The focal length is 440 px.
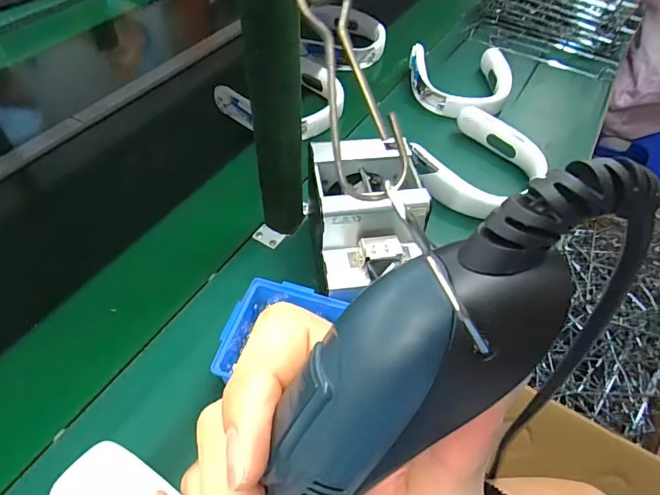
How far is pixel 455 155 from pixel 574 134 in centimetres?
25.7

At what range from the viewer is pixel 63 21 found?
122.5 cm

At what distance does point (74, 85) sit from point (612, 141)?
2.193 meters

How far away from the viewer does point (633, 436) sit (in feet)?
3.510

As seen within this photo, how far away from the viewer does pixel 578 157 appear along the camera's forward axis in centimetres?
86.0

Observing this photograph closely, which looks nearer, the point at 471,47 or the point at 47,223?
the point at 471,47

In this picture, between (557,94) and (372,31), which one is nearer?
(557,94)

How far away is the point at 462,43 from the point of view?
3.464 ft

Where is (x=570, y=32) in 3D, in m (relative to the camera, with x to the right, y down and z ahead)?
(0.597, -0.533, 1.083)

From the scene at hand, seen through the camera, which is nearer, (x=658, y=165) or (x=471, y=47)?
(x=471, y=47)

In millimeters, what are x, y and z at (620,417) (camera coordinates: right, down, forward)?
(722, 422, 1083)

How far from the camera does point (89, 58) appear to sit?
1.336 m

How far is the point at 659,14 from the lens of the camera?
1273 mm

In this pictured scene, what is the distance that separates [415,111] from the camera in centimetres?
91.2

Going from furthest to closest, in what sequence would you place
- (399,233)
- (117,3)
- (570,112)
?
(117,3) > (570,112) > (399,233)

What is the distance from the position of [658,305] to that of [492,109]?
725 mm

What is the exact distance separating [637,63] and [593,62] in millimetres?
526

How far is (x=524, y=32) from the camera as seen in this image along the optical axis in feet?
3.679

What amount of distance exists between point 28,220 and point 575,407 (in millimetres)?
1630

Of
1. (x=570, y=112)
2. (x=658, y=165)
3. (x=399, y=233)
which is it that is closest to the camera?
(x=399, y=233)

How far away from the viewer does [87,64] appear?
1337mm

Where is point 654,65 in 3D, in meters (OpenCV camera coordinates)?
(0.975, -0.545, 1.308)

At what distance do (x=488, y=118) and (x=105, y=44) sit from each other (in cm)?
120.3
